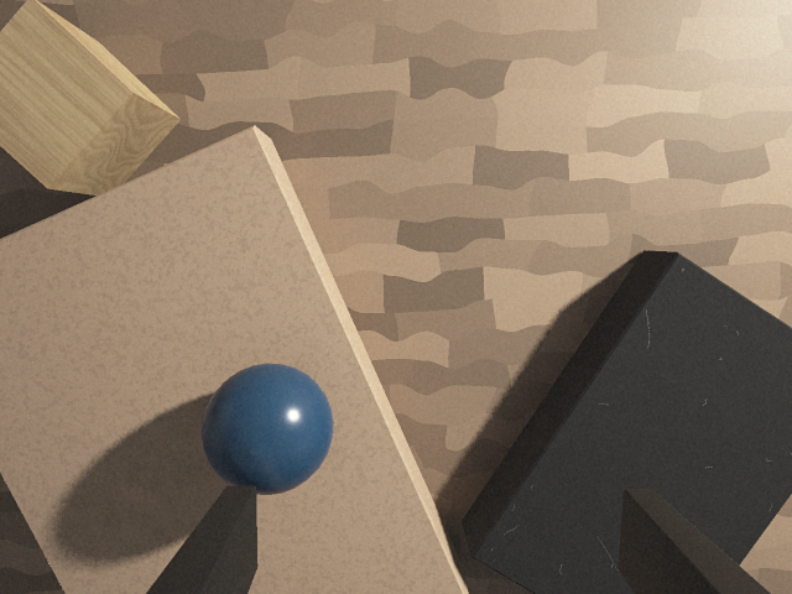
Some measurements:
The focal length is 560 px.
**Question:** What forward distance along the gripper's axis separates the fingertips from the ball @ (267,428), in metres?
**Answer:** The ball @ (267,428): 0.060 metres.

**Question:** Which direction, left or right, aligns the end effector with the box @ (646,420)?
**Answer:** Right, no doubt.

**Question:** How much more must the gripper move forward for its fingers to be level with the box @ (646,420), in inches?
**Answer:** Close to 3.9 inches.

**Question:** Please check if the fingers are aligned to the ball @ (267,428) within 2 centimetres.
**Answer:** No.

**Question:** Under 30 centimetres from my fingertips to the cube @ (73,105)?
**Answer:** Yes.

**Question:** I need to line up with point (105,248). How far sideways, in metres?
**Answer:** Roughly 0.103 metres to the left for point (105,248).

